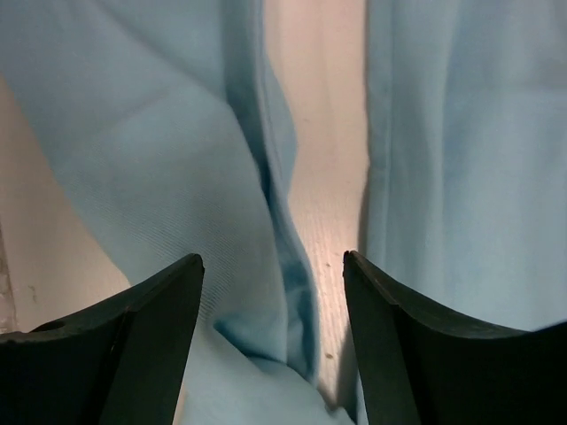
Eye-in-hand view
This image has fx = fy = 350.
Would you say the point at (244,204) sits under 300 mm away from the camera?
Yes.

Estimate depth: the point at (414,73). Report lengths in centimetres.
That's 26 cm.

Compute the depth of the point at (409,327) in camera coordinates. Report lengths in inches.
Somewhere near 3 in.

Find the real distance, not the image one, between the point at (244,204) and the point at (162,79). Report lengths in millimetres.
About 99 mm.

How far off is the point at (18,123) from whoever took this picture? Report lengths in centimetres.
Close to 23 cm.

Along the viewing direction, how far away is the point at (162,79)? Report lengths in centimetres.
Somewhere near 23 cm.

